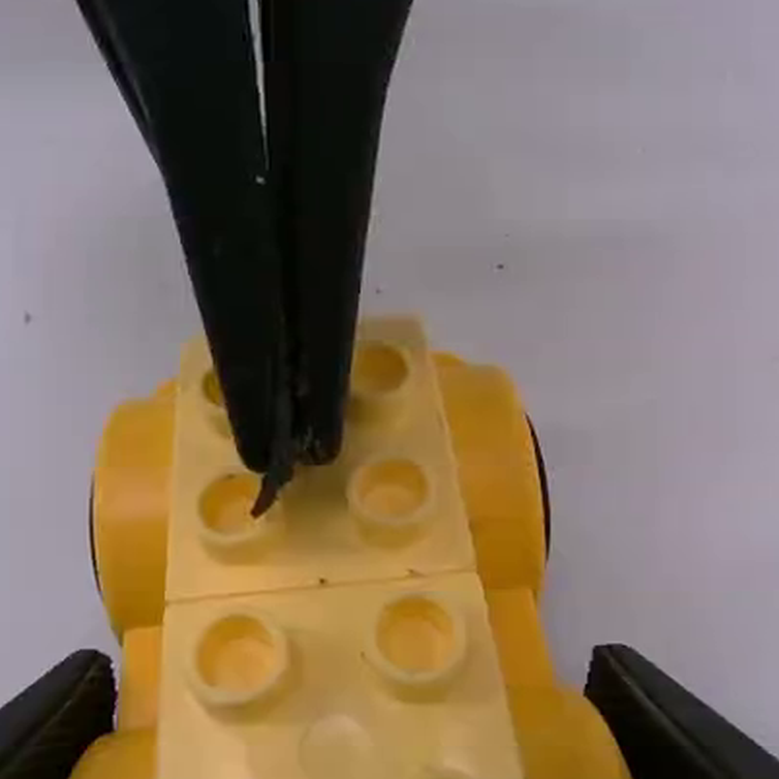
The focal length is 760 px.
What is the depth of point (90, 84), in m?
0.213
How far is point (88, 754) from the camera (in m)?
0.076
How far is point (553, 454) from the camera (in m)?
0.129
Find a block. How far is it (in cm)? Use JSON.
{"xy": [336, 735], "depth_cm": 6.7}
